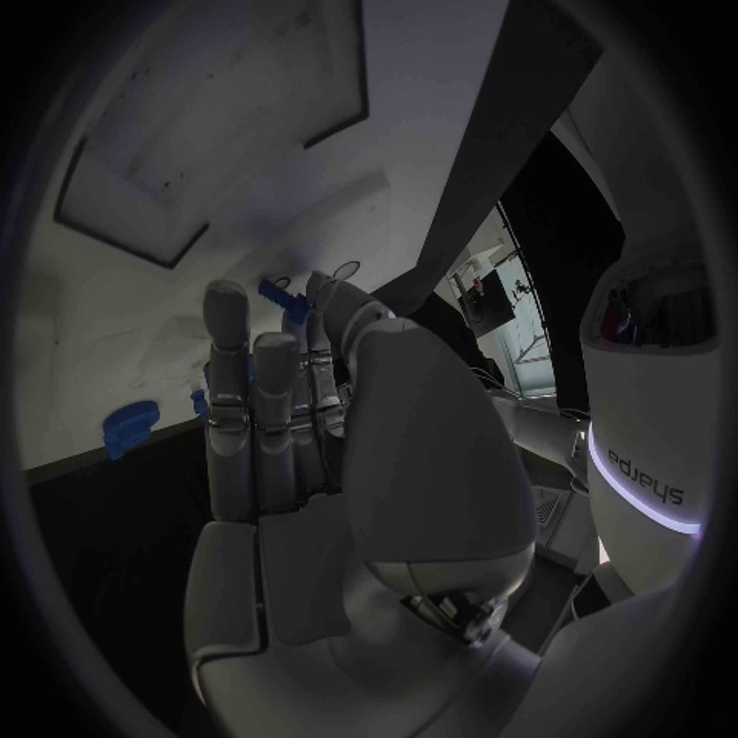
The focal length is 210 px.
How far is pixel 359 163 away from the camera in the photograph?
0.239 ft

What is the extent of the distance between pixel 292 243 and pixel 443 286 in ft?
5.421

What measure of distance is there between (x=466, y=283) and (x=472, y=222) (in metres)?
1.672

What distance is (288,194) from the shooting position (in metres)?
0.070

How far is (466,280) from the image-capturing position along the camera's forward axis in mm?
1587

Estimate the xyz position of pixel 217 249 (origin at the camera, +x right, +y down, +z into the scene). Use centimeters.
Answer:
(-6.3, -4.2, 7.1)

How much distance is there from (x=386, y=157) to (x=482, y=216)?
182mm

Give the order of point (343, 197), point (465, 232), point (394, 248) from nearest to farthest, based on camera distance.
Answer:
point (343, 197) → point (394, 248) → point (465, 232)

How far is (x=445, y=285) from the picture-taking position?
1.533 metres

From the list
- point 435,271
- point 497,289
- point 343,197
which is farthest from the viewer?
point 497,289

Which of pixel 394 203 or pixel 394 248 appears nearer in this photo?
pixel 394 203

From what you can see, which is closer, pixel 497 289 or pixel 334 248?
pixel 334 248

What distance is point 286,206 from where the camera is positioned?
0.075 metres

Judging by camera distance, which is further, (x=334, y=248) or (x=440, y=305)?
(x=440, y=305)

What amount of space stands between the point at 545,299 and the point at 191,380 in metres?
1.427

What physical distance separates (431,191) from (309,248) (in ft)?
0.282

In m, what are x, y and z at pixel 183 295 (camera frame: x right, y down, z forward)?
(-0.089, -0.029, 0.077)

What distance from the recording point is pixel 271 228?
0.265 ft

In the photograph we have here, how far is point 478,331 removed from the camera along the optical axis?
1609mm

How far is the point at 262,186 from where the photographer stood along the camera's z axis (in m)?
0.060

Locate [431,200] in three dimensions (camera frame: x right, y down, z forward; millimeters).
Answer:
(48, -95, 123)

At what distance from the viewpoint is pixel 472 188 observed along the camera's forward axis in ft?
0.418

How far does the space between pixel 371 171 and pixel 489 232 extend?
1.750m
